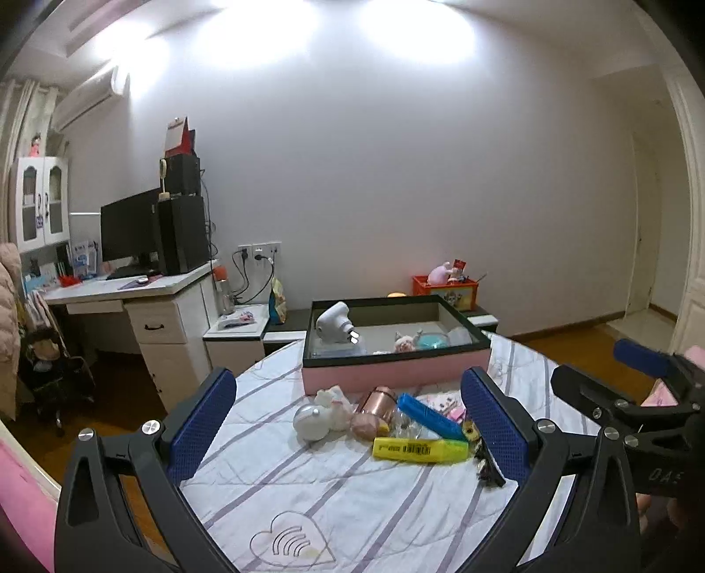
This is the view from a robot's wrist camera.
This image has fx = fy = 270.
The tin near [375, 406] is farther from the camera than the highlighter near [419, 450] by 0.045 meters.
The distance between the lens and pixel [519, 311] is 1.656 meters.
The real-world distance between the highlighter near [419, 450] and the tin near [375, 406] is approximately 0.072 meters.
